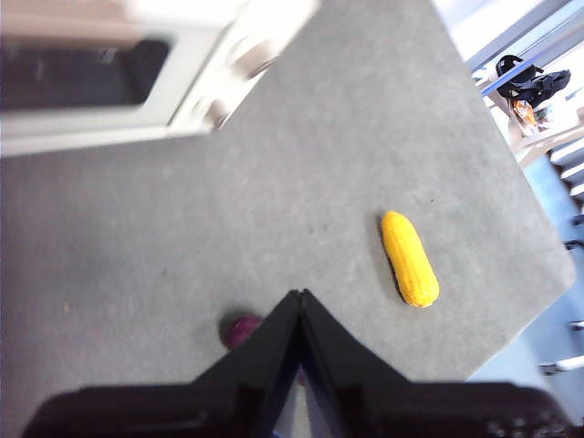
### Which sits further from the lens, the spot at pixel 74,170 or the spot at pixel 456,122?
The spot at pixel 456,122.

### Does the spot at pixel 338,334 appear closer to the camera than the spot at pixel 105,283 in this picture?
Yes.

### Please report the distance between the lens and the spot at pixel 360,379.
7.8 centimeters.

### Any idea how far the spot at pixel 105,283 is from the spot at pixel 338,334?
31.1 centimeters.

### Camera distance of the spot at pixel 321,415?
8.9 centimeters.

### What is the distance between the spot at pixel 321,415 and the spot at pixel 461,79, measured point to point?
96.0 centimeters.

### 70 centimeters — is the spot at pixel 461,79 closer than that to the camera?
No.

